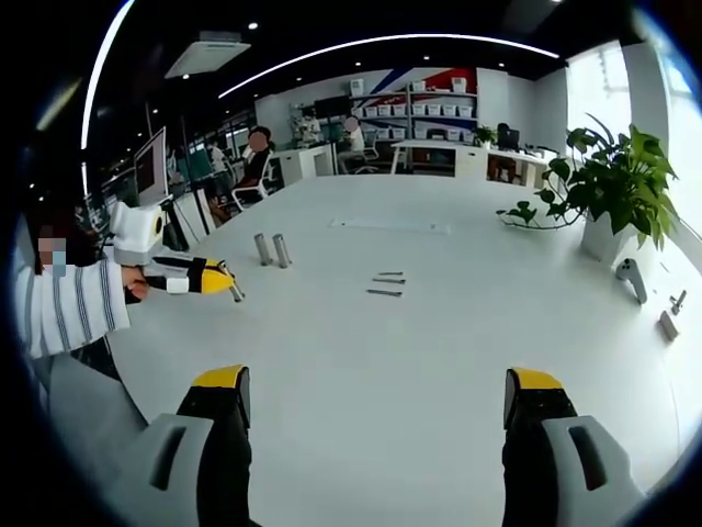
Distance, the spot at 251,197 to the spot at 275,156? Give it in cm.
approx 160.2 cm
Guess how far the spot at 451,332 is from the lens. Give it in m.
It's roughly 0.277 m from the lens.
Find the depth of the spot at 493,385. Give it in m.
About 0.204 m.
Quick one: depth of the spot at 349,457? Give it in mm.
The spot at 349,457 sits about 163 mm away.
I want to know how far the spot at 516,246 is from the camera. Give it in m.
Maybe 0.432 m.
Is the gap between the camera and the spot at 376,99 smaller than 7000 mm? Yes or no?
yes
